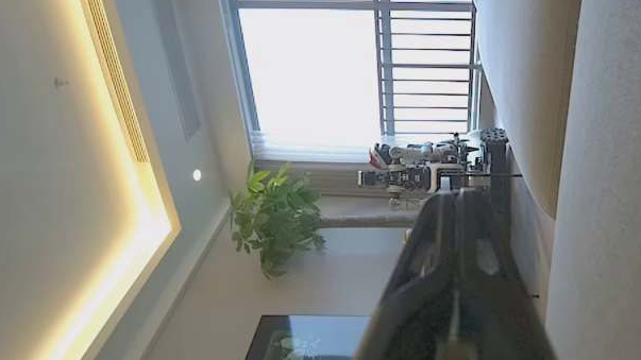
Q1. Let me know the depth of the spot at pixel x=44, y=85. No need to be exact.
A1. 3.2m

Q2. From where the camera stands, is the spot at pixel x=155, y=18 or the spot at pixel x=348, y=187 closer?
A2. the spot at pixel x=155, y=18

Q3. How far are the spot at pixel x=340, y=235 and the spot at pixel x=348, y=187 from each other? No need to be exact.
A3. 0.5m

